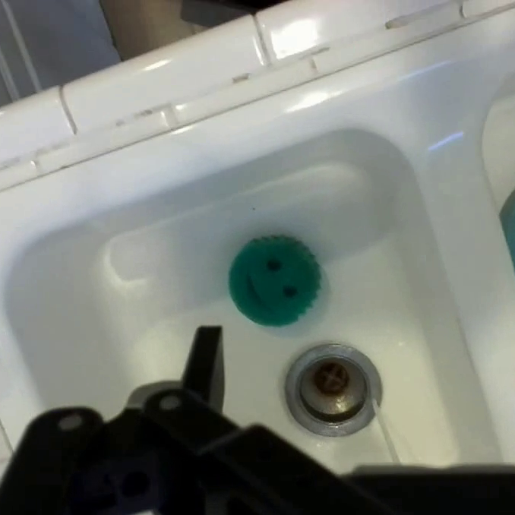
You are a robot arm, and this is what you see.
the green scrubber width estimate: 0.099 m
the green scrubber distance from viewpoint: 0.595 m
